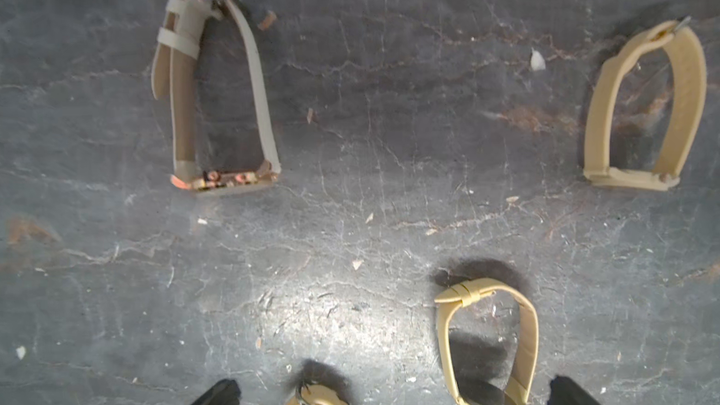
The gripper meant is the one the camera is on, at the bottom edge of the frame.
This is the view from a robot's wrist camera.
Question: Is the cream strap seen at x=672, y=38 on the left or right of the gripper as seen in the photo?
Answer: It's right for the cream strap seen at x=672, y=38.

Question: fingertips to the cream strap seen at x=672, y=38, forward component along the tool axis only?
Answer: 9.9 cm more.

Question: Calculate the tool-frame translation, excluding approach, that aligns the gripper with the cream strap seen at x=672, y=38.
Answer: You'd move 12.8 cm to the right and 9.5 cm up.

